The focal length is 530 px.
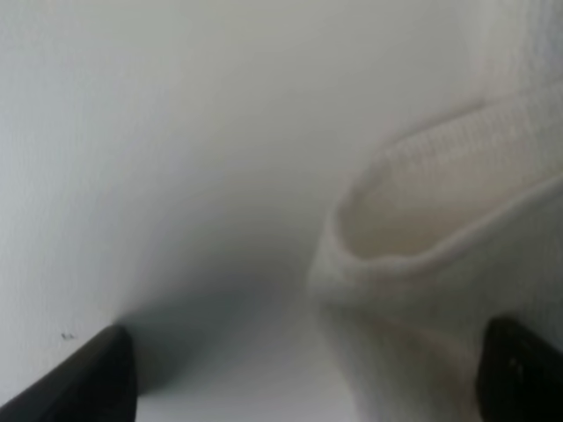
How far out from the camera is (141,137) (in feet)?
0.36

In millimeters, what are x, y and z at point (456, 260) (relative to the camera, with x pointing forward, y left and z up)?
(110, -36, -11)

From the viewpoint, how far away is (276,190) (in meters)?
0.12

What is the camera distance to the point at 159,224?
11.5 centimetres

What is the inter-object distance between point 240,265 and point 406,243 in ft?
0.12

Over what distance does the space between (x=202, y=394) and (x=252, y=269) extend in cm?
3.3

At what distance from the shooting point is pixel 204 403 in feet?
0.42

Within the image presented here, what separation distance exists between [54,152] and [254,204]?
0.137ft

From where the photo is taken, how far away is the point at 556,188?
0.349 ft

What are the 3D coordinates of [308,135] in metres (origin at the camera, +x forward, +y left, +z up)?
(0.112, -0.006, 0.015)

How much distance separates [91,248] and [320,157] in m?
0.05

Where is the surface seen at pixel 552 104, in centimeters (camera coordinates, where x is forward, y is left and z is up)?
(10.6, -5.3, 2.0)

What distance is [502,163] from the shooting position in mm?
108

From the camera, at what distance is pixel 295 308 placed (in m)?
0.12

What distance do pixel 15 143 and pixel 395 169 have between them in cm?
7.8

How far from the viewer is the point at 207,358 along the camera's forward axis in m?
0.12

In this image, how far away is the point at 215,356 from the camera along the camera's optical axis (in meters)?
0.12
